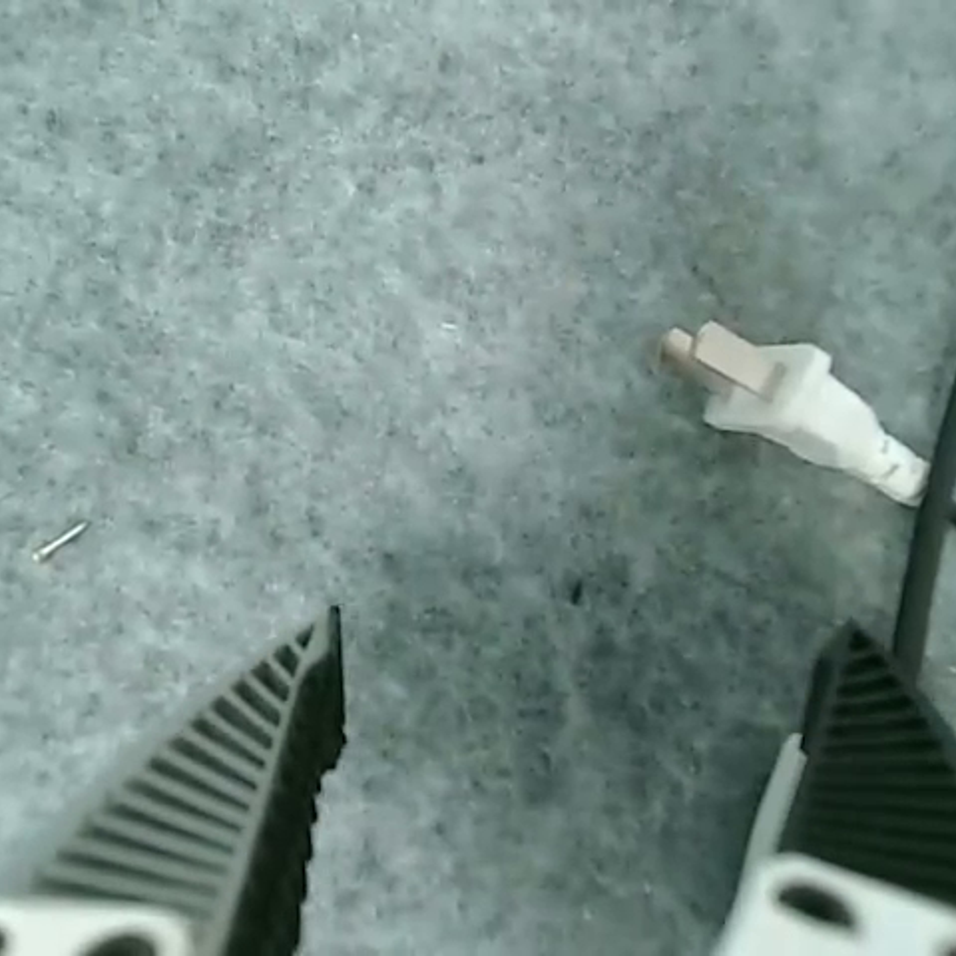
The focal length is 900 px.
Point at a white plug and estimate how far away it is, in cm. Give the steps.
Position in the image: (777, 393)
Endpoints: (661, 345), (901, 442)
Apparent size = √((901 - 661)² + (442 - 345)²) = 259 px
Real size ≈ 4.2 cm
Depth = focal length × real size / apparent size = 900 × 4.2 / 259 = 14.6 cm
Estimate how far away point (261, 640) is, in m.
0.149
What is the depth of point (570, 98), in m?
0.162
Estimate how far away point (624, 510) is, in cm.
15.6
